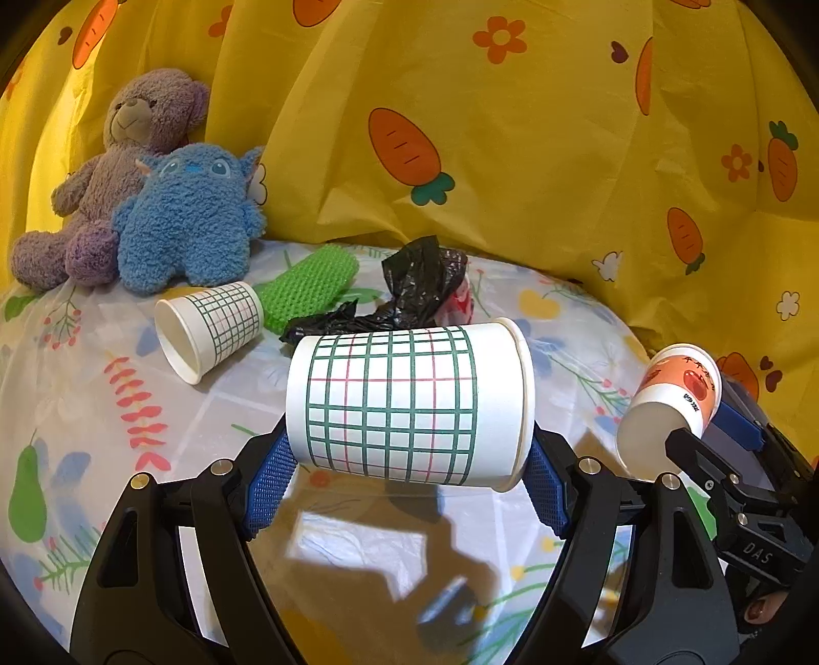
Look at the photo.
Assuming they are the same real size, which would fill less of this camera's frame, the grid-patterned paper cup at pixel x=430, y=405 or the blue plush monster? Answer: the blue plush monster
Relative to the blue plush monster, does the grid-patterned paper cup belong to the foreground or the background of the shot? Answer: the foreground
In the camera view, does sliding the blue plush monster toward the grid-patterned paper cup mean moving it right or left? Answer: right
If you walked around to the far side and faced the camera, would the blue plush monster be on your right or left relative to the grid-patterned paper cup? Answer: right
